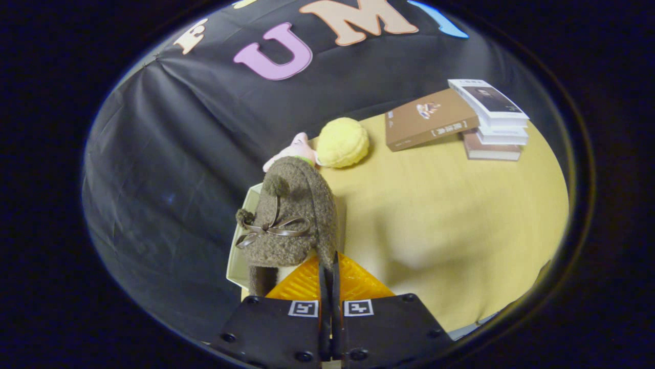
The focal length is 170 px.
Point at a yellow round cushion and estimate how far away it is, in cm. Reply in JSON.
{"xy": [342, 145], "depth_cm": 43.0}
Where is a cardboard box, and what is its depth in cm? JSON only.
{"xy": [237, 275], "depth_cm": 29.2}
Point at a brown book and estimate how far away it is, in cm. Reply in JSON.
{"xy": [437, 116], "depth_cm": 32.6}
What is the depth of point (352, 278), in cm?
10.2
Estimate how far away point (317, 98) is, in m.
0.619
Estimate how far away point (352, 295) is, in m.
0.081
